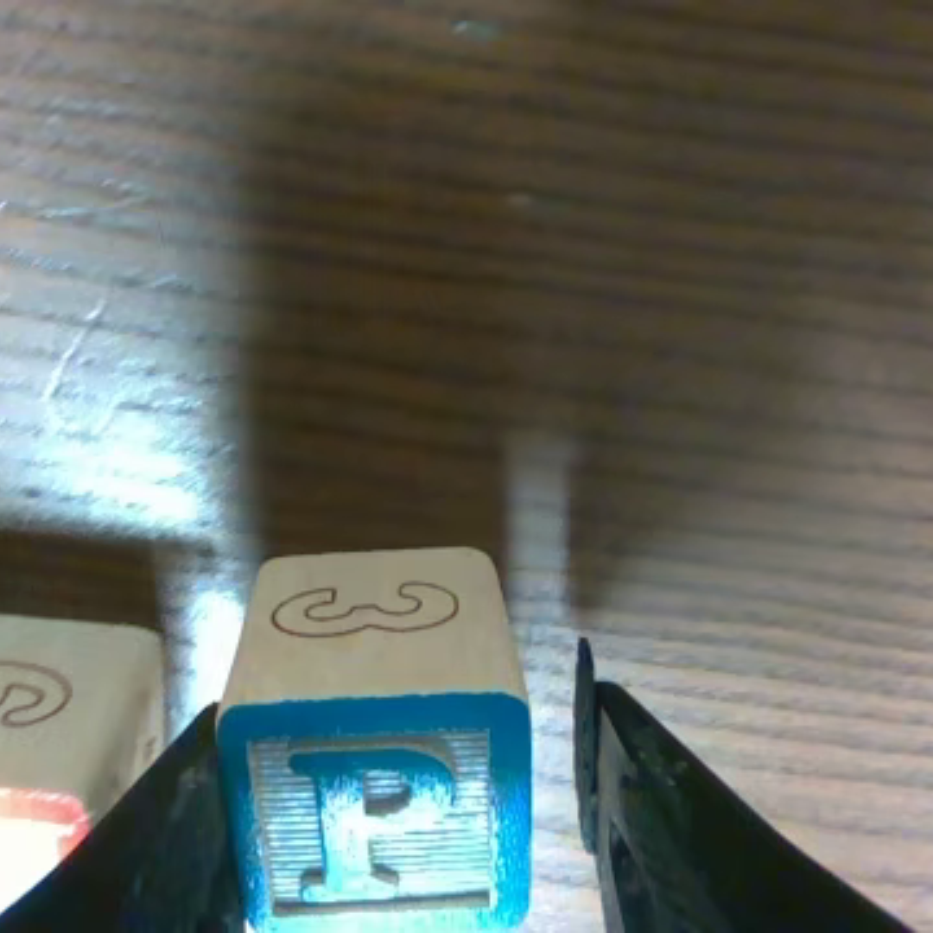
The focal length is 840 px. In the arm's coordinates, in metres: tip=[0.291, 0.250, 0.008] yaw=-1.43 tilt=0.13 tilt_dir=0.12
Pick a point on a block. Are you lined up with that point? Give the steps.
Block: pixel (371, 729)
Spot straight below the gripper: (394, 771)
Offset right in the image: about -0.002 m
Offset up in the image: about 0.014 m
Image right, in the arm's axes = (cos(yaw), sin(yaw)) = (cos(-1.43), sin(-1.43)) = (0.140, -0.990)
Image up, in the arm's axes = (-sin(yaw), cos(yaw)) = (0.990, 0.140)
Move = offset right * image right + offset up * image up = -0.002 * (0.140, -0.990) + 0.014 * (0.990, 0.140) = (0.014, 0.004) m
New position = tip + move = (0.291, 0.250) + (0.014, 0.004) = (0.305, 0.254) m
Length of the move = sqrt(0.014^2 + 0.004^2) = 0.015 m
Lined up (within 0.02 m)? 0.015 < 0.02, so yes
